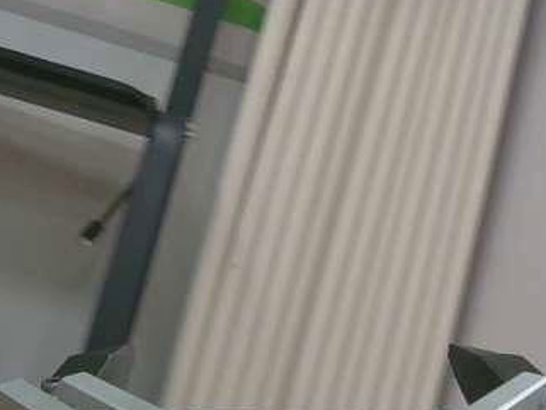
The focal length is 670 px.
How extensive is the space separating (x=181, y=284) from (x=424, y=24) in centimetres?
52.5

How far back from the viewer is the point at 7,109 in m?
0.99

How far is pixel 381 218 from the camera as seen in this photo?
3.030 ft

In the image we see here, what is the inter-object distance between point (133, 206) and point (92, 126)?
1.027 ft

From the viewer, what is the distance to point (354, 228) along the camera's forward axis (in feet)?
3.01

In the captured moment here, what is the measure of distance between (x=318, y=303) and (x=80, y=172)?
411 millimetres

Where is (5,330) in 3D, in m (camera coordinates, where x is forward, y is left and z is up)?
(0.991, 0.402, -0.190)

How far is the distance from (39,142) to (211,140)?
259 millimetres

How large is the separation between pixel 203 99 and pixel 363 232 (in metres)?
0.33

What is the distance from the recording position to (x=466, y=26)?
37.30 inches

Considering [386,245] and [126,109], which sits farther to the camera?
[386,245]

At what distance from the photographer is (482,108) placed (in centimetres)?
95.0

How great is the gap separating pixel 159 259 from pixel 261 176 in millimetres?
232

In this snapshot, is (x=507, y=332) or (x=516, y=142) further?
(x=516, y=142)

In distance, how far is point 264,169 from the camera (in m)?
0.91

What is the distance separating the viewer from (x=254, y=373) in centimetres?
89.1

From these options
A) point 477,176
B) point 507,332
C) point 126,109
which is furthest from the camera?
point 477,176

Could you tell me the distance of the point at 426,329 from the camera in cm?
93.2

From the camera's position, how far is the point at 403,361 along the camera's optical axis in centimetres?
92.6

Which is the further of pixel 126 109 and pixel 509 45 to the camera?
pixel 509 45

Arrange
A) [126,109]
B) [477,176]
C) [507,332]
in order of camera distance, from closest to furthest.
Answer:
[126,109], [507,332], [477,176]

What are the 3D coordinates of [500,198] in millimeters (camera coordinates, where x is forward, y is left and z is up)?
(956, -324, 9)

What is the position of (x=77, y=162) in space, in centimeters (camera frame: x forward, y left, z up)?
(100.8, 29.8, 6.4)
